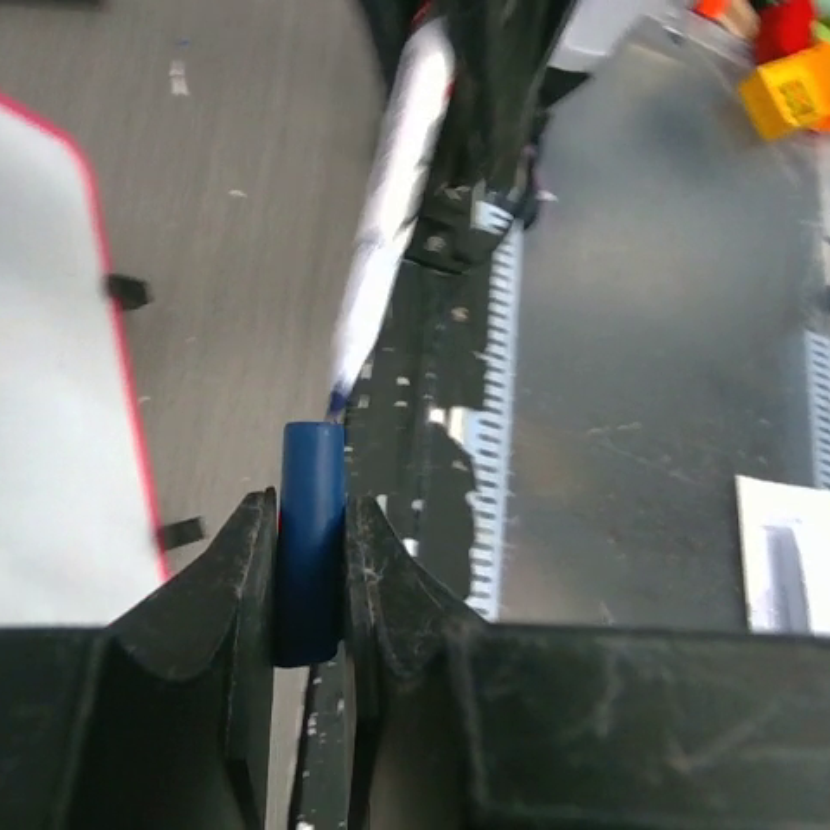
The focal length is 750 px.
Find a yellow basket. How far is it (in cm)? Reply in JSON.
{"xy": [798, 90], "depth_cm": 75.2}
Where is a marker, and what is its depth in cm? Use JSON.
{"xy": [426, 64], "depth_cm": 14.9}
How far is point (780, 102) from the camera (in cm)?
74.1
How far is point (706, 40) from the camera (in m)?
0.764
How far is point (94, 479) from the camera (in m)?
0.360
